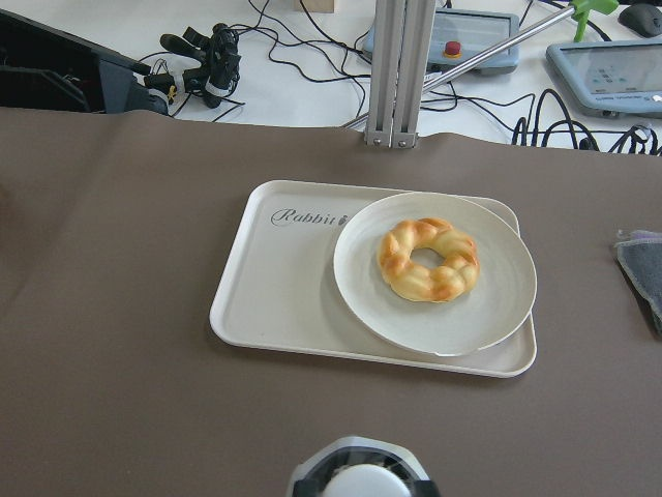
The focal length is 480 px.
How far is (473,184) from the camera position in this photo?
0.589 m

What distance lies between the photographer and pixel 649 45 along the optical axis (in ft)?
3.129

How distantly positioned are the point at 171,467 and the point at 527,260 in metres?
0.378

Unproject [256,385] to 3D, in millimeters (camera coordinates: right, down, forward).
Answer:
(-67, 120, 429)

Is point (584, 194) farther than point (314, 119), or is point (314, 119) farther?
point (314, 119)

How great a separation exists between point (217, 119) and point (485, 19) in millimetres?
608

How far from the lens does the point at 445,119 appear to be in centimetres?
84.8

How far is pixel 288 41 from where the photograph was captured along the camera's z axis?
3.382 ft

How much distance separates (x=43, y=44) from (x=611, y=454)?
34.88 inches

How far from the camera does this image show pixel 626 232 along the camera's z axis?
53.9cm

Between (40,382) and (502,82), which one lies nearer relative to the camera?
(40,382)

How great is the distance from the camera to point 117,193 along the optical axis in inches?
23.01

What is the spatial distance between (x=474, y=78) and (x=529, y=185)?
0.426 m

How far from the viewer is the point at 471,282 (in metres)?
0.468

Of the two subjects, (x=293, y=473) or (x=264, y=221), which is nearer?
(x=293, y=473)

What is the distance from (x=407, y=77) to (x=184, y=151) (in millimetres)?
299

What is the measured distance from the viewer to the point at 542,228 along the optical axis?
1.786ft

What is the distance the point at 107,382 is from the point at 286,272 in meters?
0.196

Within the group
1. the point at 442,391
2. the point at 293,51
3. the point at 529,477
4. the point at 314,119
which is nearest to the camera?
the point at 529,477

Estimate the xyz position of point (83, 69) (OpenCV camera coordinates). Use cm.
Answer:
(-38.3, -28.0, 74.1)

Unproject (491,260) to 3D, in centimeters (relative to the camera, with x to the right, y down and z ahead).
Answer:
(16.9, 1.0, 50.6)

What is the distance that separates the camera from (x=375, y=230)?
1.752 feet

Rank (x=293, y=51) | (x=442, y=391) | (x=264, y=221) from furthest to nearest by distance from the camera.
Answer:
1. (x=293, y=51)
2. (x=264, y=221)
3. (x=442, y=391)
